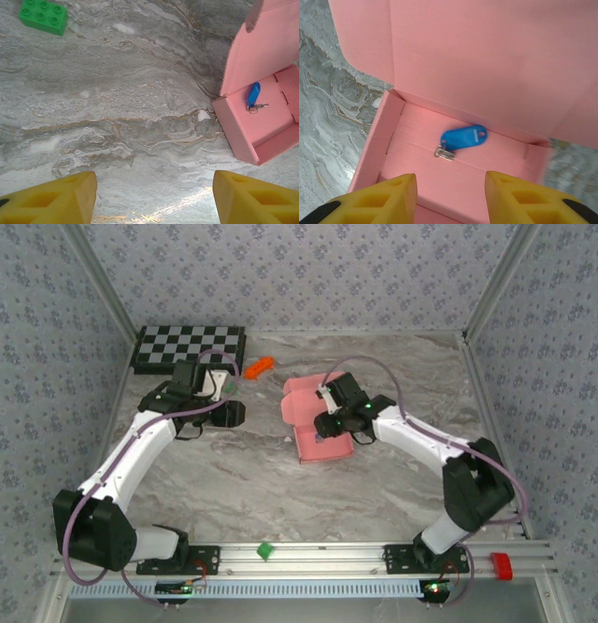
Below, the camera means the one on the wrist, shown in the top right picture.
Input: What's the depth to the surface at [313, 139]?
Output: Roughly 8.4 inches.
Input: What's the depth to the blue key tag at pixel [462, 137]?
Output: Roughly 7.3 inches.
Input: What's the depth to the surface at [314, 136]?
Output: Roughly 8.5 inches.
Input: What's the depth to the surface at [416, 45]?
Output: Roughly 5.2 inches.
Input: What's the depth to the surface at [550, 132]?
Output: Roughly 5.7 inches.
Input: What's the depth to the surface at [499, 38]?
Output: Roughly 4.4 inches.
